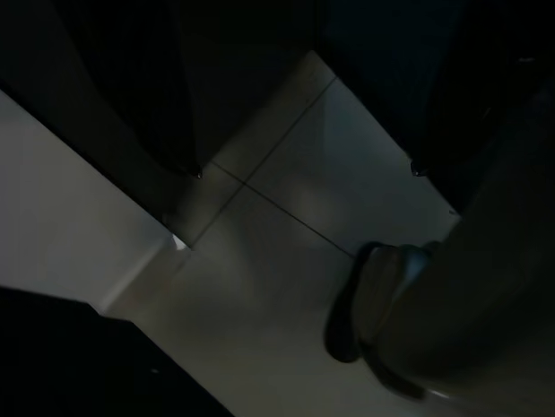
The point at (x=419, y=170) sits 11.7 cm from the camera.
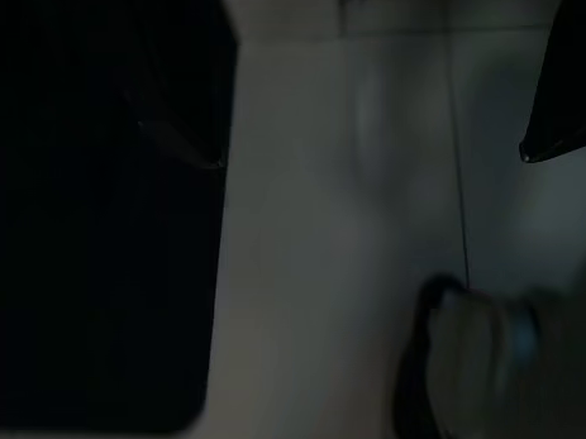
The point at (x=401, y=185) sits 61.9 cm from the camera.
